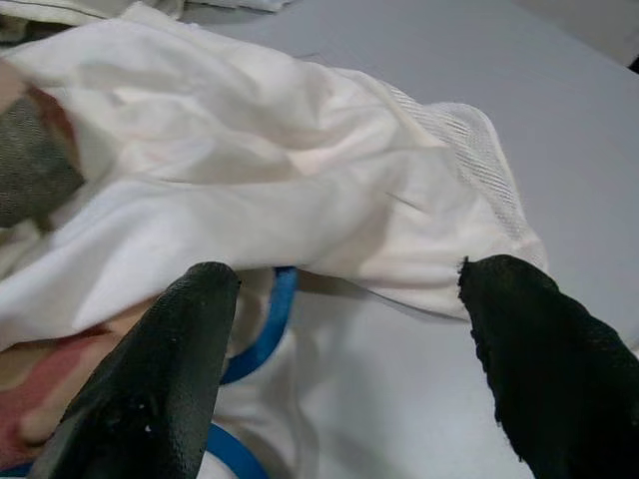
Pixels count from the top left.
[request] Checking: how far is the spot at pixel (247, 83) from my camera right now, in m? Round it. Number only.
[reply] 0.23
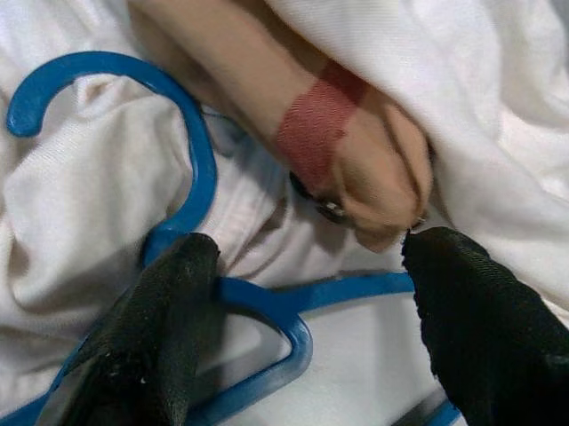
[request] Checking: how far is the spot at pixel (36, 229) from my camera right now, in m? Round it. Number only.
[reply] 0.08
